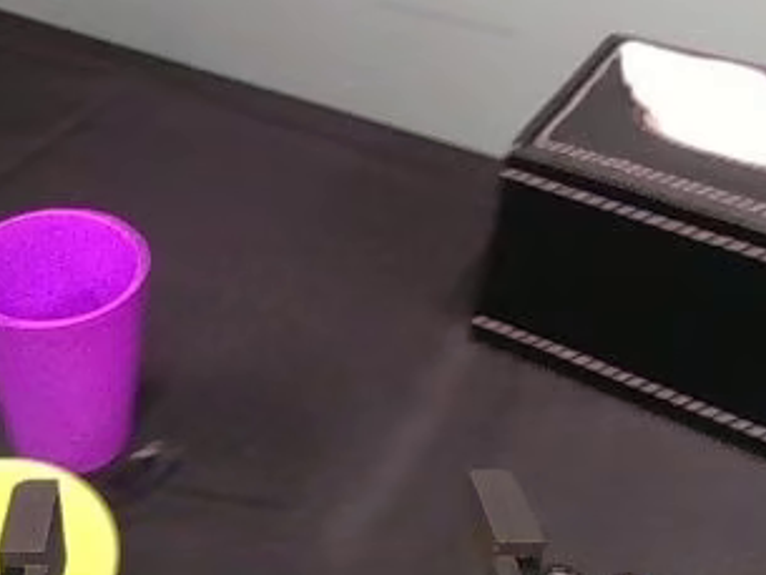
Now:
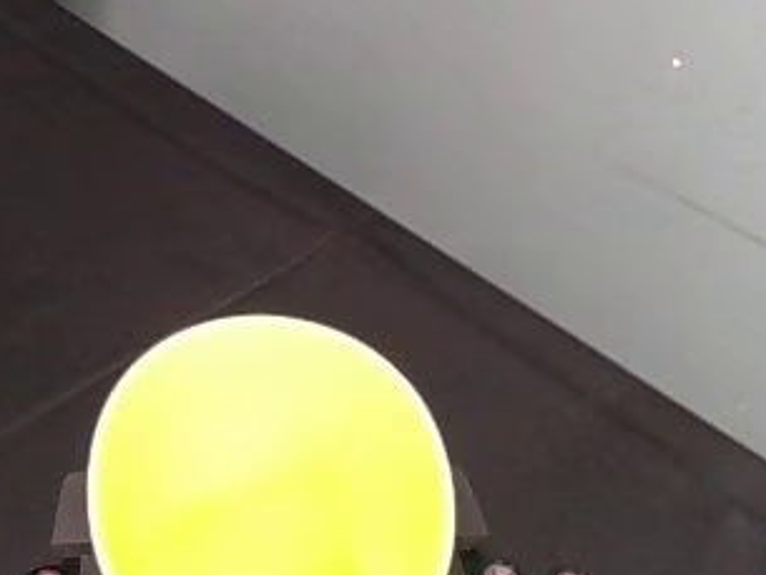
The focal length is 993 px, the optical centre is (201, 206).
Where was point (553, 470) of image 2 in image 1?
[324, 197]
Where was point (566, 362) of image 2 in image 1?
[330, 128]
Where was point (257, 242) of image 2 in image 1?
[63, 99]
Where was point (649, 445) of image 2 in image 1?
[400, 167]
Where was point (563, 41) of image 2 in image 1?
out of view
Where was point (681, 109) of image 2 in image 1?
out of view
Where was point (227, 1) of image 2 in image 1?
out of view
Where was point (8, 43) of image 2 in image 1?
out of view
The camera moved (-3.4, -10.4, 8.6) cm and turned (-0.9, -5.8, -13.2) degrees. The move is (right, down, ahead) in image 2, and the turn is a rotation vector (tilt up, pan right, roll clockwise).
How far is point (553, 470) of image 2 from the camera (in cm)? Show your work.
In image 1: (324, 197)
Lens distortion: small
Corrected for the turn = (324, 197) rotated by (0.9, 5.8, 13.2) degrees = (427, 222)
Shift in y = 222 - 470 = -248 px
Pixels from centre = 222 - 206 = 16 px
Depth = (focal length * move down - pixels from centre * move ahead) / shift = (993 * (-10.4) - 16 * 8.6) / (-248) = (-10327.2 - 137.6) / (-248) = -10464.8 / (-248) = 42.2 cm
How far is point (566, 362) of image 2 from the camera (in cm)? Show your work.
In image 1: (330, 128)
Lens distortion: small
Corrected for the turn = (330, 128) rotated by (0.9, 5.8, 13.2) degrees = (450, 155)
Shift in y = 155 - 362 = -207 px
Pixels from centre = 155 - 206 = -51 px
Depth = (focal length * move down - pixels from centre * move ahead) / shift = (993 * (-10.4) - (-51) * 8.6) / (-207) = (-10327.2 - (-438.6)) / (-207) = -9888.6 / (-207) = 47.8 cm
